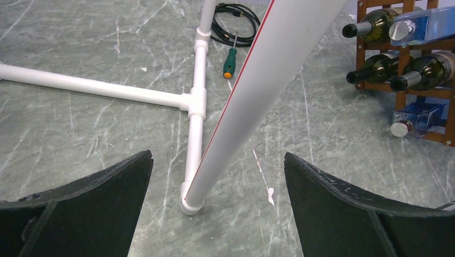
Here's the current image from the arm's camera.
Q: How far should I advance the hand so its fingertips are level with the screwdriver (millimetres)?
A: approximately 373 millimeters
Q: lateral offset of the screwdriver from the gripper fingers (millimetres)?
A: right by 9 millimeters
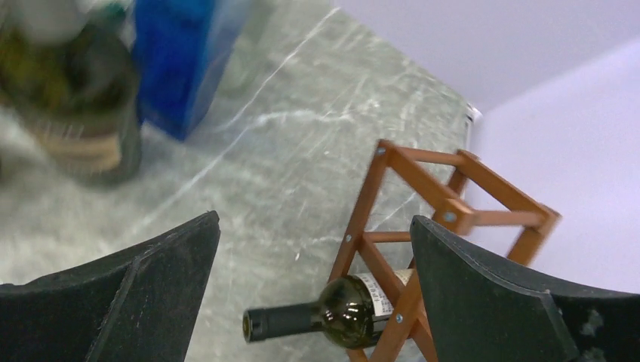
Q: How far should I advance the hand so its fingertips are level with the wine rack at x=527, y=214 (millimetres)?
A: approximately 78 millimeters
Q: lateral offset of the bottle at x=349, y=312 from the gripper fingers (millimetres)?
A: right by 29 millimeters
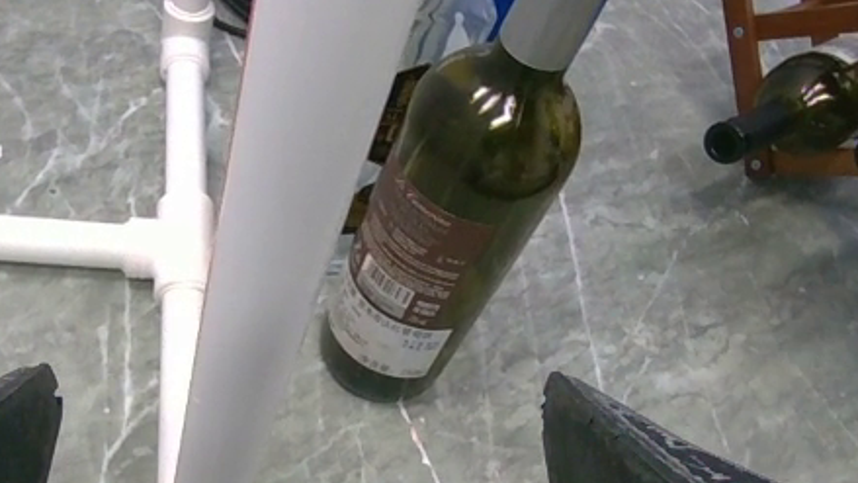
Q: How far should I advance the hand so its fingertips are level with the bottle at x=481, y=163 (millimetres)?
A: approximately 167 millimeters
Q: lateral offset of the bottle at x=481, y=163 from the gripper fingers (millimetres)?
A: right by 63 millimeters
